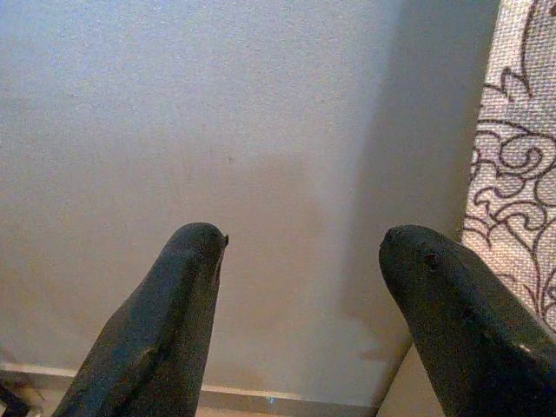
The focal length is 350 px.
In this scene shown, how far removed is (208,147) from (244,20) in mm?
119

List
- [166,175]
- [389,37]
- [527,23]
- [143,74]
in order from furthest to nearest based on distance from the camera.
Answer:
[166,175] > [143,74] > [389,37] > [527,23]

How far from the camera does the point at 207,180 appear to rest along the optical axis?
1.178 feet

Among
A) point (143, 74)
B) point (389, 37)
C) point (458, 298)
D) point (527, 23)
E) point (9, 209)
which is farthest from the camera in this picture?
point (9, 209)

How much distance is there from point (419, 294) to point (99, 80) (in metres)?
0.315

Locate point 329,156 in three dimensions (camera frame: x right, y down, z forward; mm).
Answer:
(48, -44, 326)

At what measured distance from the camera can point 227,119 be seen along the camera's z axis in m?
0.312

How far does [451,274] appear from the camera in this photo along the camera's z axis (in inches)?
2.86

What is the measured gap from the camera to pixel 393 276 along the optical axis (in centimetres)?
9.9

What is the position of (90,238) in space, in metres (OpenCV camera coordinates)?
(-0.234, 0.043, 0.438)

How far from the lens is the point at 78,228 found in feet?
1.404

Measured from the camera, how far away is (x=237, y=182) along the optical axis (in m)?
0.356

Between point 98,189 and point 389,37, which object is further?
point 98,189

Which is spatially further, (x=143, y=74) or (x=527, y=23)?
(x=143, y=74)

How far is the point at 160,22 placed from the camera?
0.265 m

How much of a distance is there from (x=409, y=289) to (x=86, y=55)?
0.312 meters

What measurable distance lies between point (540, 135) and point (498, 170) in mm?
17

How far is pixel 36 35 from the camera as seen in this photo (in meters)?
0.282

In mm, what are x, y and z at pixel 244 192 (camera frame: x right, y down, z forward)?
(-35, -12, 363)

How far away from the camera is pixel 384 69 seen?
27.0cm

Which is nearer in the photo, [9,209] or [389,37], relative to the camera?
[389,37]

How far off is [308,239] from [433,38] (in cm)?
22.9

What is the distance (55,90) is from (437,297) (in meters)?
0.355
